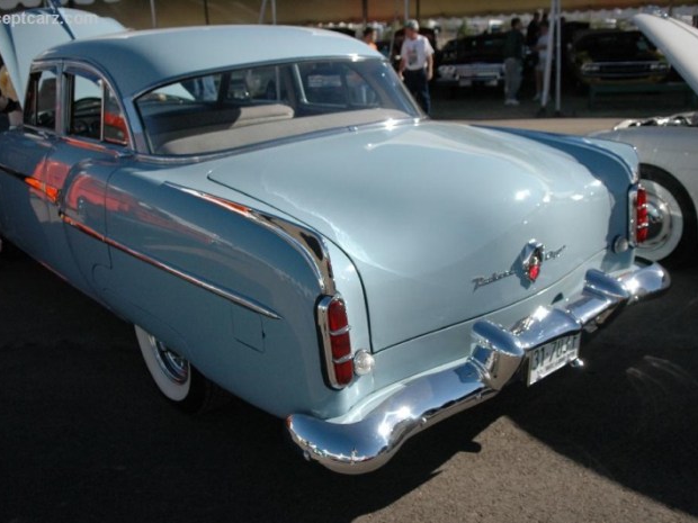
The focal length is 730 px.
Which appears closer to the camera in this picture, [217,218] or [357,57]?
[217,218]

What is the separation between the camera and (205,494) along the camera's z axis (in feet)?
9.17

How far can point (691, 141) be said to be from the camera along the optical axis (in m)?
4.63

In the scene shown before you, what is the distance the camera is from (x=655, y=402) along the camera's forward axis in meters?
3.29

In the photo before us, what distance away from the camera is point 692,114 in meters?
5.63

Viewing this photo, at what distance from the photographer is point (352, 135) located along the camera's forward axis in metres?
3.56

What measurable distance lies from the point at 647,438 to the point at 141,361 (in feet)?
8.40

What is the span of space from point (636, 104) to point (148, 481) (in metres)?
13.6

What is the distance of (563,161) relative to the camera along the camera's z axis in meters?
3.30

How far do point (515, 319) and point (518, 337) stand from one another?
198 millimetres

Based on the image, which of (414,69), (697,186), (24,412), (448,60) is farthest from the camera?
(448,60)

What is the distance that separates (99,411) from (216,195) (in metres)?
1.38

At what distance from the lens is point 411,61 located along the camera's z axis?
1091cm

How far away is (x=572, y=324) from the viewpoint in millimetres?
2784

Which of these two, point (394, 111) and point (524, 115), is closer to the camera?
point (394, 111)

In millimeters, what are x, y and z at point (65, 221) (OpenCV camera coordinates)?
(-1439, -206, 3705)

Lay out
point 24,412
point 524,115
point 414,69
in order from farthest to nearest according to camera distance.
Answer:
point 524,115 > point 414,69 > point 24,412

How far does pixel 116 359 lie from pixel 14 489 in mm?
1195

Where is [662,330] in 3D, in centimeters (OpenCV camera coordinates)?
(174, 38, 406)

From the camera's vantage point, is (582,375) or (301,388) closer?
(301,388)

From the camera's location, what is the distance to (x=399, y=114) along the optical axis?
392cm

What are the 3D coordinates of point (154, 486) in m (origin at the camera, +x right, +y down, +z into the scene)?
(-0.76, 0.88, 2.86)

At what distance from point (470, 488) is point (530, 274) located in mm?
843
